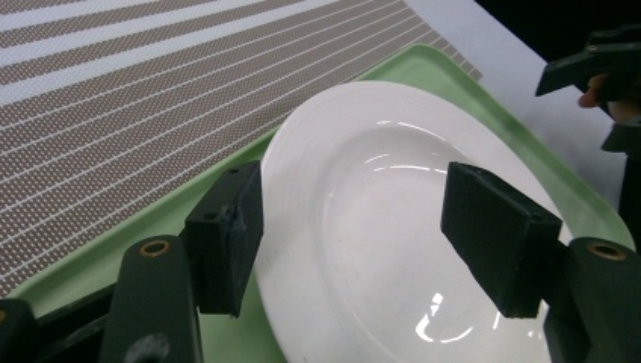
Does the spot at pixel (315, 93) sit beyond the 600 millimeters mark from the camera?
no
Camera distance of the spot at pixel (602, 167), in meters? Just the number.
0.363
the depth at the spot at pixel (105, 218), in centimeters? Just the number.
15.2
